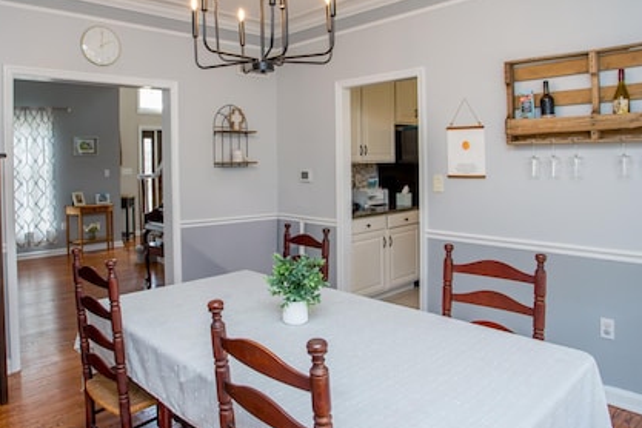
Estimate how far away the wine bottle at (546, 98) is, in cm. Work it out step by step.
Opposite edges: (547, 80), (547, 117)
Actual span ~ 21.6 cm
Span in the image = 117 - 80 = 37 px
Focal length ~ 500 px
Depth = focal length * actual span / span in the image = 500 * 21.6 / 37 = 291.9 cm
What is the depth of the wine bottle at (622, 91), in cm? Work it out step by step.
Opposite edges: (622, 68), (621, 114)
Actual span ~ 24.5 cm
Span in the image = sqrt((622 - 621)**2 + (114 - 68)**2) = 46 px
Depth = focal length * actual span / span in the image = 500 * 24.5 / 46 = 266.3 cm
